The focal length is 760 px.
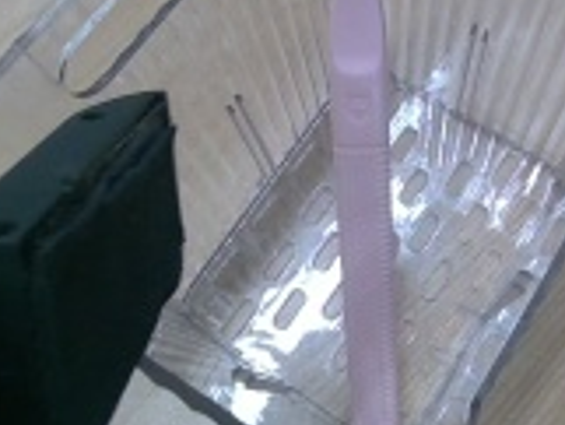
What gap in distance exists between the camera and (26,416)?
3.22 inches

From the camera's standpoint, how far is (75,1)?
130 mm

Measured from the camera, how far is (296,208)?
0.23 metres

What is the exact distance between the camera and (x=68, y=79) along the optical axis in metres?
0.14

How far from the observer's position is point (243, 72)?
18.6 centimetres

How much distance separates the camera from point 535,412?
0.20m

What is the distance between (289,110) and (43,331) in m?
0.15

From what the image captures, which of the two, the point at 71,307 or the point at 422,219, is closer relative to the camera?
the point at 71,307

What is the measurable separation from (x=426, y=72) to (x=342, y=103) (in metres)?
0.08

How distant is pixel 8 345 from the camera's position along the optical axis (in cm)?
7.9

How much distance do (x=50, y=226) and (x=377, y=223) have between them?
0.10m

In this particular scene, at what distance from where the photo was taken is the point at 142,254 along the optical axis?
0.317ft

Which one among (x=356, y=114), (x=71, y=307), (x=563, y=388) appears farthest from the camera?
(x=563, y=388)

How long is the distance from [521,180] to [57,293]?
174mm

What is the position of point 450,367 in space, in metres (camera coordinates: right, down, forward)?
(0.047, 0.043, 0.212)

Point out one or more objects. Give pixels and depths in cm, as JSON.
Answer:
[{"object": "pink toothbrush", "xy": [363, 166], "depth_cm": 16.5}]

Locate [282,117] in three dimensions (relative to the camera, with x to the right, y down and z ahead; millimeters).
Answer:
(1, -27, 220)
